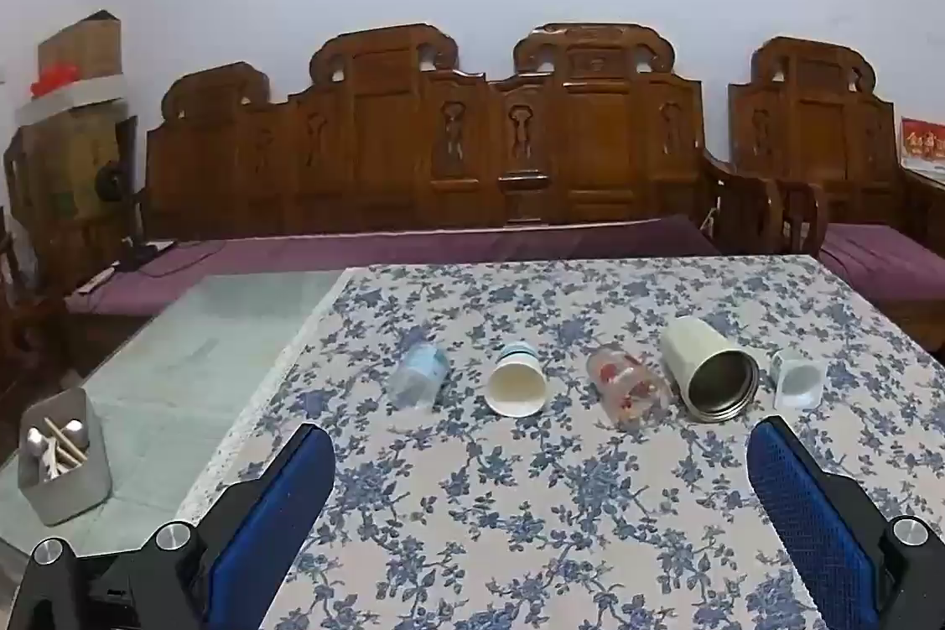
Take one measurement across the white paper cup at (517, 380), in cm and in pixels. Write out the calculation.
Physical span ≈ 6.7 cm
Endpoints: (486, 380), (547, 380)
Apparent span = 547 - 486 = 61 px
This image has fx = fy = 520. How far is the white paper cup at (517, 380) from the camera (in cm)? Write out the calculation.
Depth = focal length * physical span / apparent span = 520 * 6.7 / 61 = 57.1 cm
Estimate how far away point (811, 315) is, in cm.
77.1
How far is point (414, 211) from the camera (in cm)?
163.4
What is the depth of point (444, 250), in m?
1.42
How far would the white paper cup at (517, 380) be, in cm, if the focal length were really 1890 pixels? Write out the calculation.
Depth = focal length * physical span / apparent span = 1890 * 6.7 / 61 = 207.6 cm
